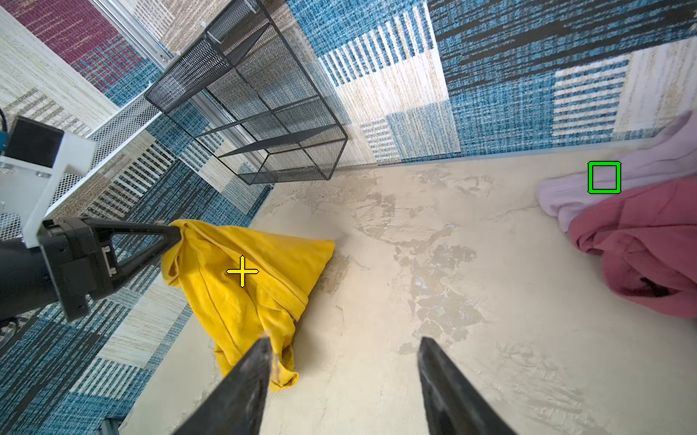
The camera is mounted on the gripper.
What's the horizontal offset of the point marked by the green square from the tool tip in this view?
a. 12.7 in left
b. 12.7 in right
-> b. 12.7 in right
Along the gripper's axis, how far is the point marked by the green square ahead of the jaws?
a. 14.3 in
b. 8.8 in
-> b. 8.8 in
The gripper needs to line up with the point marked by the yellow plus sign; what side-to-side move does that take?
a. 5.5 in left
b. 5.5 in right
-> a. 5.5 in left
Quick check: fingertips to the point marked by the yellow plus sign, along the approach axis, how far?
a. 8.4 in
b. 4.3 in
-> a. 8.4 in
